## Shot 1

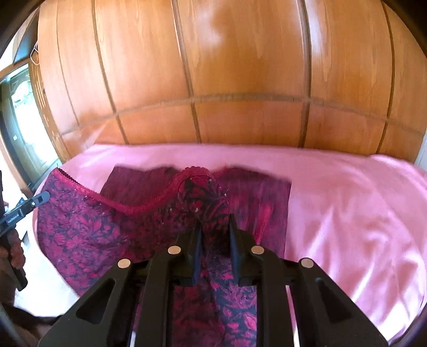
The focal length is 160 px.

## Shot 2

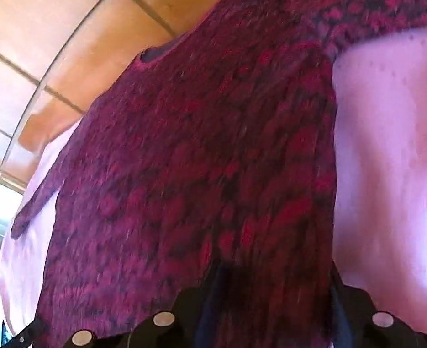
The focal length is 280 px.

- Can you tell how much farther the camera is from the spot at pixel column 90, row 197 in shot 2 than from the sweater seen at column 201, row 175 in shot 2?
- about 11.4 cm
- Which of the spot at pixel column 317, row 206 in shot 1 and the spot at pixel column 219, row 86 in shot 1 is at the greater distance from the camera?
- the spot at pixel column 219, row 86 in shot 1
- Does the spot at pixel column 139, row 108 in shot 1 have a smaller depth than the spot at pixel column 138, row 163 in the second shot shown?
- no
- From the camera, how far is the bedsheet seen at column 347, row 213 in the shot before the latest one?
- about 23.7 cm
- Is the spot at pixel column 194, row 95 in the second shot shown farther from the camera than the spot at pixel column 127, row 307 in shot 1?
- yes
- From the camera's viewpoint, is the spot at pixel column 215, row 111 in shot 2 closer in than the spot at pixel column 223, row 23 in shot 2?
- yes
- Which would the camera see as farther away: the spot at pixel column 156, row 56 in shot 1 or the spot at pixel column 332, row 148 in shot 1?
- the spot at pixel column 332, row 148 in shot 1
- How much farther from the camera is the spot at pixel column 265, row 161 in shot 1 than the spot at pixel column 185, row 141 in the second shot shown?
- 21.9 cm
